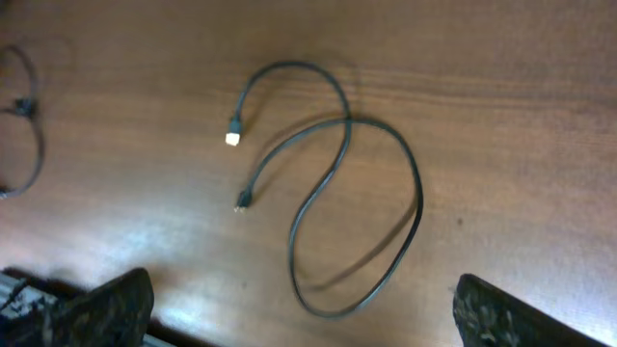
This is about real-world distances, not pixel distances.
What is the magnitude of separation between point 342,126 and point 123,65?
1.155 ft

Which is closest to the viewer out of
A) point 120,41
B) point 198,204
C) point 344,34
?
point 344,34

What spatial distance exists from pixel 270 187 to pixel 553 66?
298 mm

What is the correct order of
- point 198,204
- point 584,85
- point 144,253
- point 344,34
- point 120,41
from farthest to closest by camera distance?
1. point 120,41
2. point 144,253
3. point 198,204
4. point 344,34
5. point 584,85

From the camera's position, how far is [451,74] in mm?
301

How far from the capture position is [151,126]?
439 mm

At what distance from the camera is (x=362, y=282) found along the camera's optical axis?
327 millimetres

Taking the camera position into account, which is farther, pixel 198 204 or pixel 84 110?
pixel 84 110

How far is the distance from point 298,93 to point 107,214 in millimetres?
344

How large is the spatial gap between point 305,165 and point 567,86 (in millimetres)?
251

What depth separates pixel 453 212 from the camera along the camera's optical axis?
0.297 meters

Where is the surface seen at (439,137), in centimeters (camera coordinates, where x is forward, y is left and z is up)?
(30.4, -13.0, 3.4)

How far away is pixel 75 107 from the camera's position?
498 mm

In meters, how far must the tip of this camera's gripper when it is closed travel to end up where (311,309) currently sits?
0.276

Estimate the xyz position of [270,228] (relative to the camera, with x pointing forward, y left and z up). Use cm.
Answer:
(36.7, 4.1, -6.6)

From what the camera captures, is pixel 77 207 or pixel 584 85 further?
pixel 77 207

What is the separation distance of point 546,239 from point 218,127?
0.364 metres

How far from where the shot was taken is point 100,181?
472 millimetres

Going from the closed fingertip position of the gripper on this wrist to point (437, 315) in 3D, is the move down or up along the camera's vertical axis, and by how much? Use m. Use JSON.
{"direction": "down", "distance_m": 0.103}

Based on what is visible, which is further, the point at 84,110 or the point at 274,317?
the point at 84,110

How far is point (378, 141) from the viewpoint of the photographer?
12.78 inches

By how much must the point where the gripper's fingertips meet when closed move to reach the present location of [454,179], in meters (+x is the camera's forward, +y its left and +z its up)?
(0.203, -0.142, 0.028)

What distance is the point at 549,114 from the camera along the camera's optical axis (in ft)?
0.892

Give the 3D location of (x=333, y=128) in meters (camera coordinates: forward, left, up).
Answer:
(0.343, -0.030, 0.048)

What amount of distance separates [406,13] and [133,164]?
0.404m

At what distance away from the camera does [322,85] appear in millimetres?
348

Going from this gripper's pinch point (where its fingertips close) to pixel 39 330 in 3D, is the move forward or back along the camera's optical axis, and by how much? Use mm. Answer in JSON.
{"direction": "back", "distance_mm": 37}
